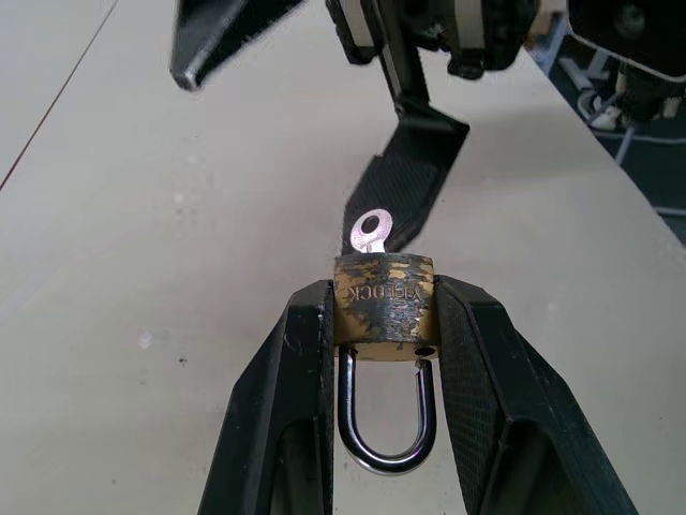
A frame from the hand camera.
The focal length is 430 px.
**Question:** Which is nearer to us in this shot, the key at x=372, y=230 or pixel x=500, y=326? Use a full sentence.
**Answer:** Of pixel x=500, y=326 and the key at x=372, y=230, the one nearer the lens is pixel x=500, y=326.

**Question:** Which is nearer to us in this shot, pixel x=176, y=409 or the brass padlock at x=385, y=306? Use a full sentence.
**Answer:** Of the brass padlock at x=385, y=306 and pixel x=176, y=409, the one nearer the lens is the brass padlock at x=385, y=306.

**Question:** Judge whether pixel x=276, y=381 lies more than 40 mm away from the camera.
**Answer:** yes

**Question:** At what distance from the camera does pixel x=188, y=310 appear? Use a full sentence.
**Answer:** From where the picture was taken, pixel x=188, y=310 is about 19.0 cm away.

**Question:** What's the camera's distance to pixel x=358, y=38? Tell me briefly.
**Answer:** Pixel x=358, y=38 is at a depth of 12.5 cm.

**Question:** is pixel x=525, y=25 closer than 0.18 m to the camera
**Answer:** yes

